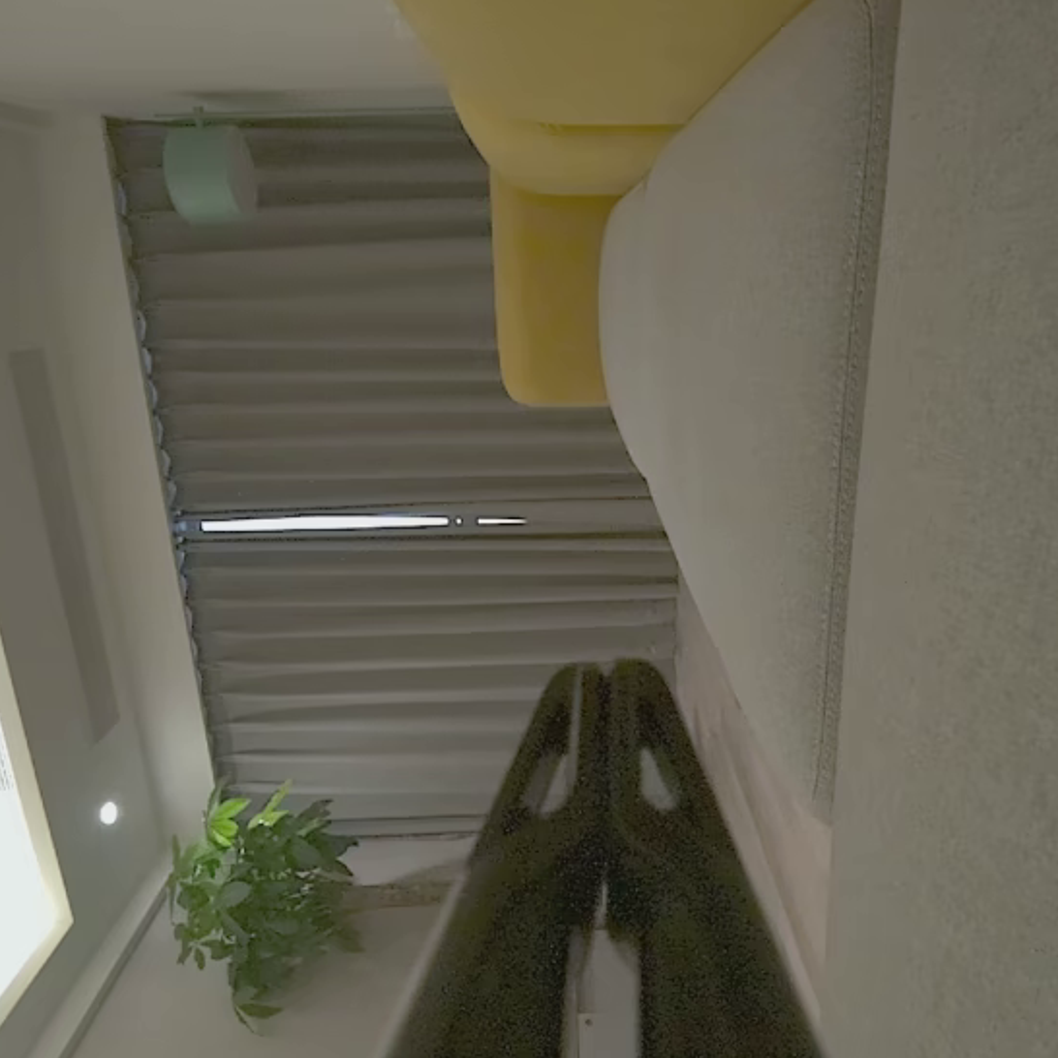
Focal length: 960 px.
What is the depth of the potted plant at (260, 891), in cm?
323.9
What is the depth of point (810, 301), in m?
0.568
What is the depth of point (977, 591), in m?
0.267
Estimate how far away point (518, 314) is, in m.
2.738
